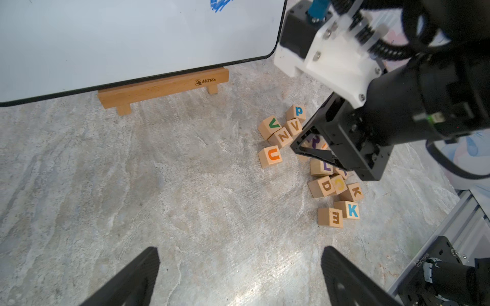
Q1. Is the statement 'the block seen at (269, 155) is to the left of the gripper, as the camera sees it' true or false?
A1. False.

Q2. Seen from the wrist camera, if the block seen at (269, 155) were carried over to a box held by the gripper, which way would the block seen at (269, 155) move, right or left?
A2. Left.

